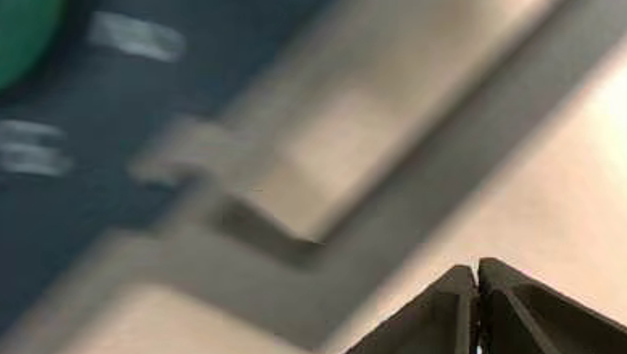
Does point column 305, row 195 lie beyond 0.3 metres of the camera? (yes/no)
No.
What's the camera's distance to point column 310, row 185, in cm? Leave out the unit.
22.3
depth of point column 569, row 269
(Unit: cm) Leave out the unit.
22.9
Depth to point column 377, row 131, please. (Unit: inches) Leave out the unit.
8.7
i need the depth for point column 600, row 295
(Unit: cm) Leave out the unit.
23.0
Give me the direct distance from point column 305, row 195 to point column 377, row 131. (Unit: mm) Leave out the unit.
31
